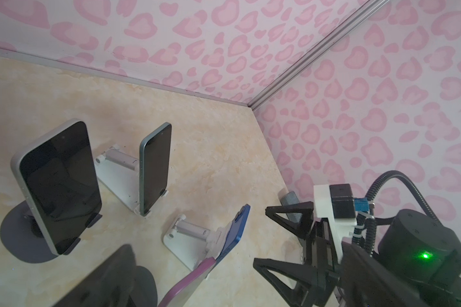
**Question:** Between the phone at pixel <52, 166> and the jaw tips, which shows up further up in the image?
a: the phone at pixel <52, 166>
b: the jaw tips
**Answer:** a

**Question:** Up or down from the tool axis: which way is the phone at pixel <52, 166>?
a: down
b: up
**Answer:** a

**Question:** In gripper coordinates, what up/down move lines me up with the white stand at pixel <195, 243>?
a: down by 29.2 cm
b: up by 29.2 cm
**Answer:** a

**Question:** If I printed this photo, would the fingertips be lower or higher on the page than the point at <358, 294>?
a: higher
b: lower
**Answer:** a

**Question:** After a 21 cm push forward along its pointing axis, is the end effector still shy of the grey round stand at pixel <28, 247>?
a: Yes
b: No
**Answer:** b

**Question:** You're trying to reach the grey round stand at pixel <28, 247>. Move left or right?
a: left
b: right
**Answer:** a

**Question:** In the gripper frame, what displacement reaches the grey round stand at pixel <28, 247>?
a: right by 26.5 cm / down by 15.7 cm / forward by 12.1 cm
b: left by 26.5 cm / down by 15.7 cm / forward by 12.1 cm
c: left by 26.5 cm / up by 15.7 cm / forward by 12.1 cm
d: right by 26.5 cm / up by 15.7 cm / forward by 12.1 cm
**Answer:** b

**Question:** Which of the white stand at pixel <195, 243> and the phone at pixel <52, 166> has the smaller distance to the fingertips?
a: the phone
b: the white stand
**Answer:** a

